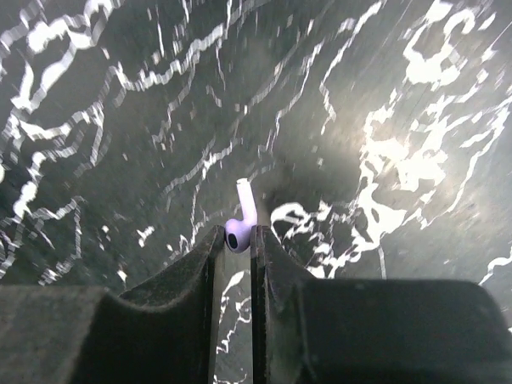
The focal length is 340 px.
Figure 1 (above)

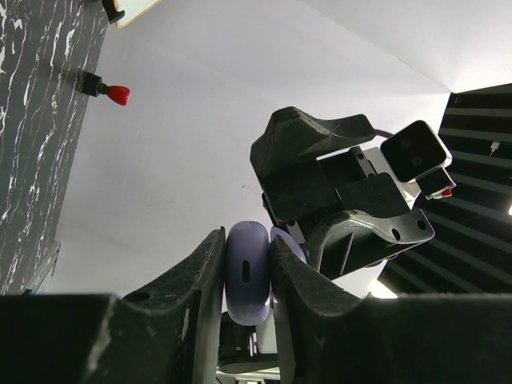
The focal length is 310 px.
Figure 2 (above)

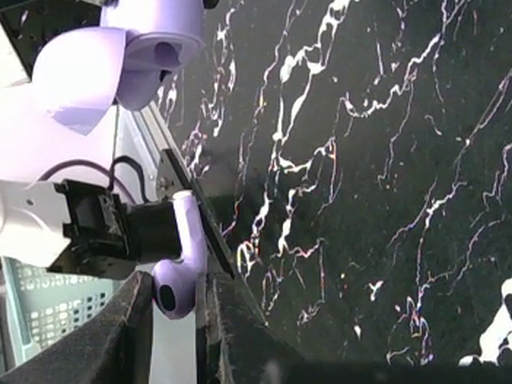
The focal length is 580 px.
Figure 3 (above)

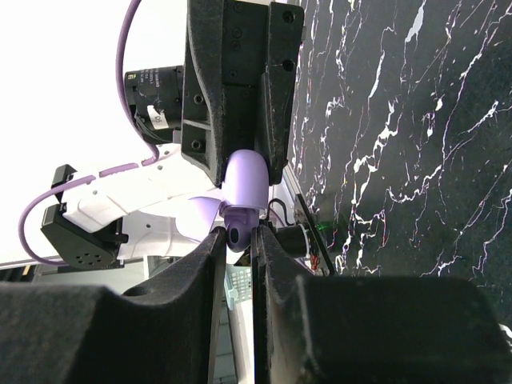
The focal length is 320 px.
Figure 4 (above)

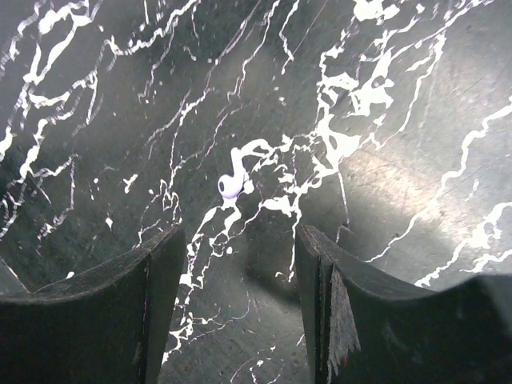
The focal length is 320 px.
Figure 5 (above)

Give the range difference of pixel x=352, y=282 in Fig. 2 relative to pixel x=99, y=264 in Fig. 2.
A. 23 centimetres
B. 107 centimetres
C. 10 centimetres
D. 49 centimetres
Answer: A
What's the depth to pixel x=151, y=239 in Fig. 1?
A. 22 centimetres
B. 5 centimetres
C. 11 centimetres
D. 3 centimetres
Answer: A
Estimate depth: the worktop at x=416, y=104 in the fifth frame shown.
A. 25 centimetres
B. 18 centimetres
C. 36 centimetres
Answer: B
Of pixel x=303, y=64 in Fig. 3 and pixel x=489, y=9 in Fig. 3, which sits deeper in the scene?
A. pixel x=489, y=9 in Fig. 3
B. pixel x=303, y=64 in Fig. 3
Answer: B
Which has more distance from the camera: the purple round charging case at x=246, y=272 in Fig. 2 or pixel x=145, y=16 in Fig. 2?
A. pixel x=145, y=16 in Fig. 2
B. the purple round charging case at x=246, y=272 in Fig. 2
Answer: A
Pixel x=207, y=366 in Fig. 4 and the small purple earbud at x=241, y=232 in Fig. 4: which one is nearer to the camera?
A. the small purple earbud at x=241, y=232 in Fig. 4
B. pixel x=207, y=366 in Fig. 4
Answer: B
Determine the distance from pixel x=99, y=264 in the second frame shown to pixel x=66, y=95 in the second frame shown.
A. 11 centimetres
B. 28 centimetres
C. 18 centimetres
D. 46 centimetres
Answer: D
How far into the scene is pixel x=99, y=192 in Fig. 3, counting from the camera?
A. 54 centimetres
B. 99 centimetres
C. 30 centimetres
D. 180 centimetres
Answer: A
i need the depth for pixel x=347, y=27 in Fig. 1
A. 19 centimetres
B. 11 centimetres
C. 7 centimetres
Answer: A
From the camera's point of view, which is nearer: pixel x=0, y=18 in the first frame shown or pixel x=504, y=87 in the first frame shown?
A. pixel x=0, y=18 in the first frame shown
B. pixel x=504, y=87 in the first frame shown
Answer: B
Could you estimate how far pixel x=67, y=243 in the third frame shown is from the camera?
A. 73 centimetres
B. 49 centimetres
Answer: B
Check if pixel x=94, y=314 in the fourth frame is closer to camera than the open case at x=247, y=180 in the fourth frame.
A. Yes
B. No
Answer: A
